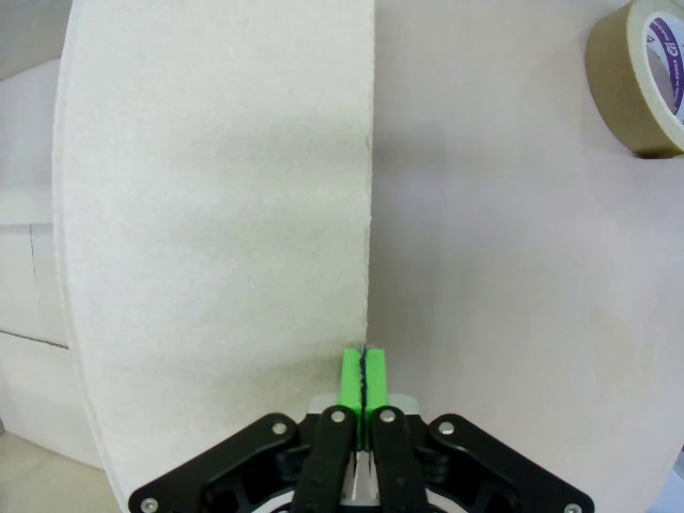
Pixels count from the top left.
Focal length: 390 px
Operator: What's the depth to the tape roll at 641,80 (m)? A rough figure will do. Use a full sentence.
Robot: The tape roll at 641,80 is at a depth of 0.15 meters.
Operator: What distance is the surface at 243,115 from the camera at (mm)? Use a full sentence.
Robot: Relative to the camera, the surface at 243,115 sits at a depth of 118 millimeters.
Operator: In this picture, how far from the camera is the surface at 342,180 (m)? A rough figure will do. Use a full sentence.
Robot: Measured from the camera, the surface at 342,180 is 0.13 meters away.
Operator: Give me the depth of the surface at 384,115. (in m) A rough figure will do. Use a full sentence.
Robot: From where the picture was taken, the surface at 384,115 is about 0.20 meters away.
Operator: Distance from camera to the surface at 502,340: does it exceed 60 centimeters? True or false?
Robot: False.
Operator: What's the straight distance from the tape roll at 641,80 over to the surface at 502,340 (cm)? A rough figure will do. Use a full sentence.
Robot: The actual distance between the tape roll at 641,80 and the surface at 502,340 is close to 18 centimeters.
